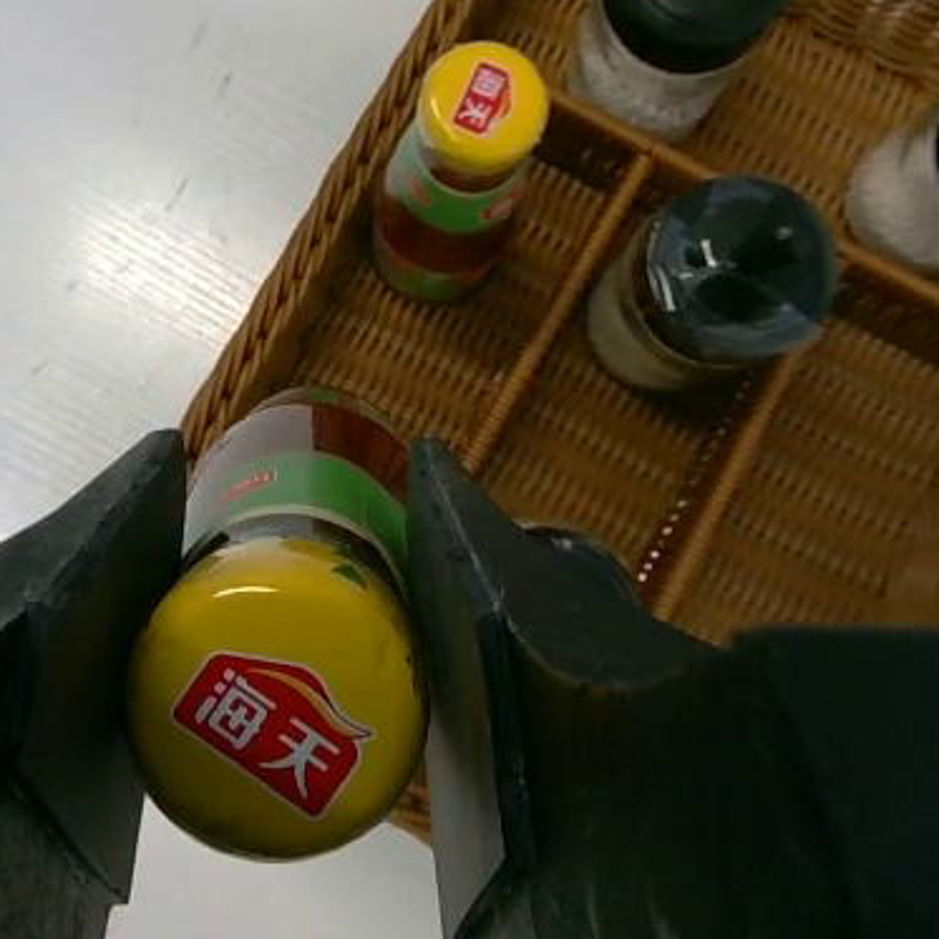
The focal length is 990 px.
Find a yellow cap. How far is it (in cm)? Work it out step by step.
Position in the image: (278, 703)
Opposite edges: (276, 539), (276, 857)
Size in pixels = 857 - 539 = 318 px
Actual size ≈ 3.3 cm
Distance from the camera = focal length × actual size / size in pixels = 990 × 3.3 / 318 = 10.3 cm
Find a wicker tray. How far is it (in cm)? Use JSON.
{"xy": [859, 484], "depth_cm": 41.2}
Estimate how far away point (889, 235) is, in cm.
39.9
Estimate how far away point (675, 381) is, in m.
0.381
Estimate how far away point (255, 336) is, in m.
0.385
